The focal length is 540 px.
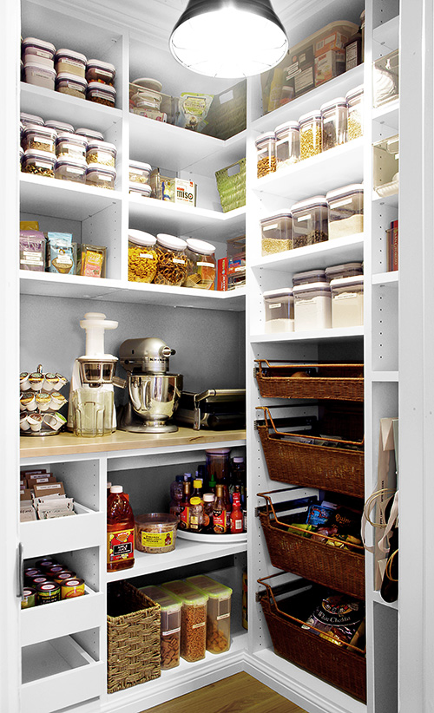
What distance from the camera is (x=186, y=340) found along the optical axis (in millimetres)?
2721

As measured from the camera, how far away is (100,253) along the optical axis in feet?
6.81

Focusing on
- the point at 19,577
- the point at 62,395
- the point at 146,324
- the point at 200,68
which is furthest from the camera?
the point at 146,324

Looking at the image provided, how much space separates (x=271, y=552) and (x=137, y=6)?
214 centimetres

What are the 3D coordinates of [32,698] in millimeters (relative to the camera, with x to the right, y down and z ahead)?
(-580, 1077, 1711)

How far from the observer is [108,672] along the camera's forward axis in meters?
1.89

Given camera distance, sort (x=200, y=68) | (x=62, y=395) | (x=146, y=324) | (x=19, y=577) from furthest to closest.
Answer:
1. (x=146, y=324)
2. (x=62, y=395)
3. (x=200, y=68)
4. (x=19, y=577)

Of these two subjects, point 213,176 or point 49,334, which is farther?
point 213,176

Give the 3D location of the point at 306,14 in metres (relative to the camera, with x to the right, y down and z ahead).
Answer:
(0.32, -1.23, 1.96)

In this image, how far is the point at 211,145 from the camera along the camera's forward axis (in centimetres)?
237

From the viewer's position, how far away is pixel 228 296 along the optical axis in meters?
2.35

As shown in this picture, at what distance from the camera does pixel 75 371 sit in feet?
7.18

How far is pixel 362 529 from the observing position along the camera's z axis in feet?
4.74

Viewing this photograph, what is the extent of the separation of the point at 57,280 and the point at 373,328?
3.55 ft

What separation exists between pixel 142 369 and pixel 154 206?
656mm

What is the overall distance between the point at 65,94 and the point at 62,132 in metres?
0.13

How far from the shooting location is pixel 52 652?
206 centimetres

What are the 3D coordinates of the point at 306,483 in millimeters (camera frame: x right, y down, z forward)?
(332, 470, 2010)

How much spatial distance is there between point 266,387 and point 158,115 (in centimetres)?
120

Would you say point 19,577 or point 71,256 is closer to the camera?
point 19,577

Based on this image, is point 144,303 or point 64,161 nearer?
point 64,161

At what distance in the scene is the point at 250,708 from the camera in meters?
1.94

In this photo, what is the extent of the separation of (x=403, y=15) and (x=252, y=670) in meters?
2.21
